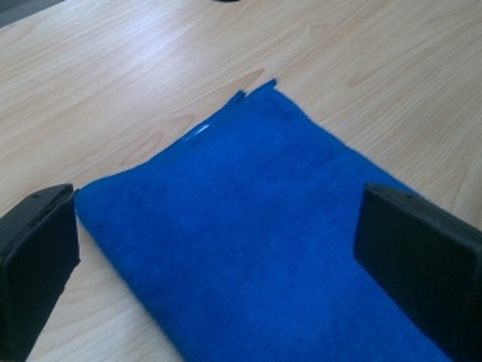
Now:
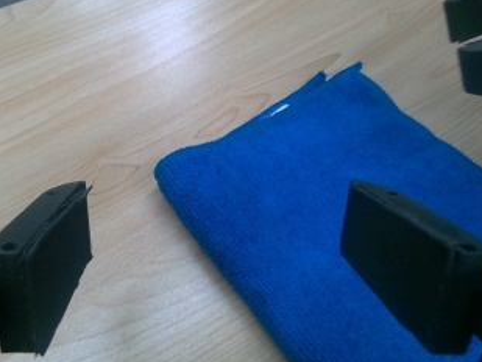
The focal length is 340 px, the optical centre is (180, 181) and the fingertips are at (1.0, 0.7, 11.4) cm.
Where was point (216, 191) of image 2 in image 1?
[127, 217]
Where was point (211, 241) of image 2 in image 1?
[122, 266]
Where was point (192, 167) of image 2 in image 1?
[105, 197]
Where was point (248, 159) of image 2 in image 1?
[166, 182]
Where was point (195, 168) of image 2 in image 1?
[107, 197]
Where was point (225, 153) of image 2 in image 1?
[141, 179]
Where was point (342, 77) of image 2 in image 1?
[258, 94]
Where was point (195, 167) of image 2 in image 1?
[108, 197]
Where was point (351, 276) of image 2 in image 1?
[258, 287]
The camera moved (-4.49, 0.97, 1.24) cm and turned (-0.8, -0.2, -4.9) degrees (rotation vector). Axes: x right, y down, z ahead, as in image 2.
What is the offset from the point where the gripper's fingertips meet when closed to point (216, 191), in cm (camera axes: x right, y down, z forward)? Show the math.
In image 1: (127, 217)
Lens distortion: small
With the camera's turn undone = (127, 217) rotated by (0.8, 0.2, 4.9) degrees = (126, 208)
Parallax in x = 126 - 216 = -90 px
Pixels from centre = 126 - 180 = -54 px
Depth = (focal length * move right - pixels from centre * move ahead) / parallax = (340 * (-4.49) - (-54) * 1.24) / (-90) = (-1526.6 - (-66.96)) / (-90) = -1459.64 / (-90) = 16.2 cm
Right of the camera = (x - centre x) * depth / focal length = (216 - 180) * 16.2 / 340 = 1.7 cm
Down from the camera = (y - centre y) * depth / focal length = (191 - 181) * 16.2 / 340 = 0.5 cm
Offset = (right, down, depth) - fingertips = (1.7, 0.5, 16.2) - (1.0, 0.7, 11.4) = (0.7, -0.2, 4.8) cm
If I closed now, would that point be between the fingertips? no
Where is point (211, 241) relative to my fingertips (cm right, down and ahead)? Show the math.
In image 1: (122, 266)
Lens distortion: small
With the camera's turn undone = (122, 266) rotated by (0.8, 0.2, 4.9) degrees = (117, 256)
Parallax in x = 117 - 211 = -94 px
Pixels from centre = 117 - 180 = -63 px
Depth = (focal length * move right - pixels from centre * move ahead) / parallax = (340 * (-4.49) - (-63) * 1.24) / (-94) = (-1526.6 - (-78.12)) / (-94) = -1448.48 / (-94) = 15.4 cm
Right of the camera = (x - centre x) * depth / focal length = (211 - 180) * 15.4 / 340 = 1.4 cm
Down from the camera = (y - centre y) * depth / focal length = (241 - 181) * 15.4 / 340 = 2.7 cm
Offset = (right, down, depth) - fingertips = (1.4, 2.7, 15.4) - (1.0, 0.7, 11.4) = (0.4, 2.0, 4.0) cm
If I closed now, would that point be between the fingertips? no
